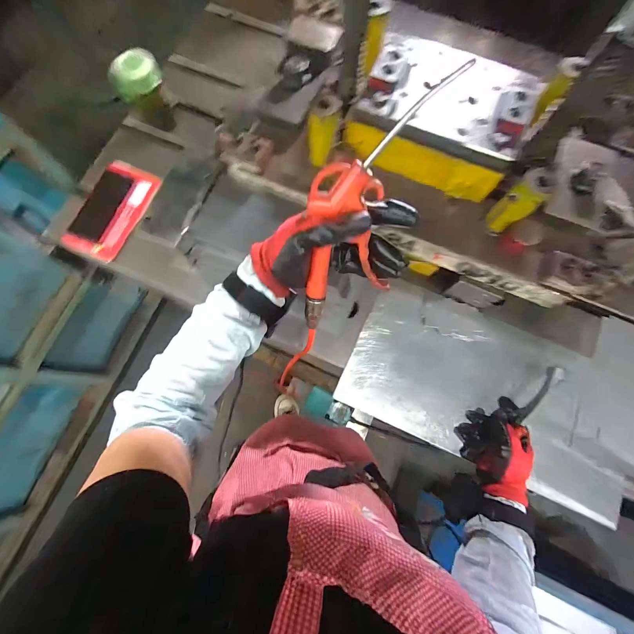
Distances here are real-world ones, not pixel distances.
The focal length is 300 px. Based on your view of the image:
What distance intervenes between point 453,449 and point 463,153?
465 millimetres

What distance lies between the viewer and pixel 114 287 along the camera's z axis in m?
1.248

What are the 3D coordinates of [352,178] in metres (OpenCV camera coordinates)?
(0.030, -0.118, 0.257)

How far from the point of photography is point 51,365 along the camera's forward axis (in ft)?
3.514

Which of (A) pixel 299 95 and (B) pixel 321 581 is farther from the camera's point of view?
(A) pixel 299 95

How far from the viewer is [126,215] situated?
61.6cm

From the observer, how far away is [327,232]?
0.866 feet

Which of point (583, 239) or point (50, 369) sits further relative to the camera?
point (50, 369)

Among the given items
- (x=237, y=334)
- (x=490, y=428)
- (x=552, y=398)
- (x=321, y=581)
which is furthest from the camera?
(x=552, y=398)

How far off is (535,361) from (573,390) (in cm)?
7.5

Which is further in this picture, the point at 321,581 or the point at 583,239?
the point at 583,239

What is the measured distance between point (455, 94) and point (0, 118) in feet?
3.072

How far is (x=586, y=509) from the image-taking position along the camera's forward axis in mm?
499

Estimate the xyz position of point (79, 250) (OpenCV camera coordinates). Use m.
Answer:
(-0.476, -0.133, 0.603)

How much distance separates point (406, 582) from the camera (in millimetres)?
207

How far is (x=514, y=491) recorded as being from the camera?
431 mm

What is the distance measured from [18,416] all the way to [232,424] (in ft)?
2.346

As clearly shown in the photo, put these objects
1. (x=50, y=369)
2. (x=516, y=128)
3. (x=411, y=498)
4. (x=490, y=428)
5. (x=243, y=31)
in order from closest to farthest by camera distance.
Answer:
1. (x=516, y=128)
2. (x=490, y=428)
3. (x=243, y=31)
4. (x=50, y=369)
5. (x=411, y=498)

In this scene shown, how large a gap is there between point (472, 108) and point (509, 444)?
1.588ft

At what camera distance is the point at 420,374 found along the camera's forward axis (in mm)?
548

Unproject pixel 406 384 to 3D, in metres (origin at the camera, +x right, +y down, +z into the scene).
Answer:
(0.161, 0.123, 0.543)

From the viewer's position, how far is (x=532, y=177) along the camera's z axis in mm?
391

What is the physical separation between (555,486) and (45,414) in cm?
154.1
